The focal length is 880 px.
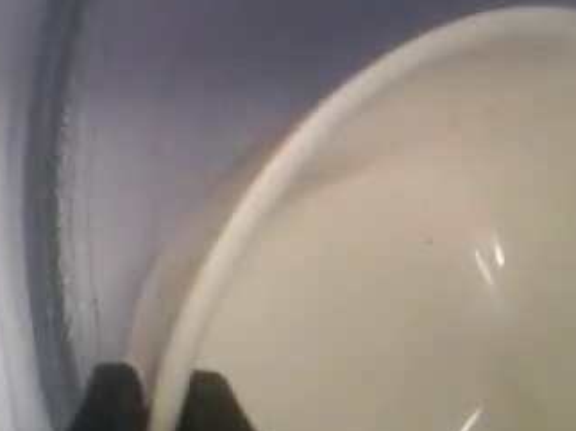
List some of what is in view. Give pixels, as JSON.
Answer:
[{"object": "glass turntable", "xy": [61, 199]}]

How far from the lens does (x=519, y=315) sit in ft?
0.617

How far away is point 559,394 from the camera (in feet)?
0.619

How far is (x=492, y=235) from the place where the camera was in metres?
0.184

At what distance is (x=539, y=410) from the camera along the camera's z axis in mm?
188
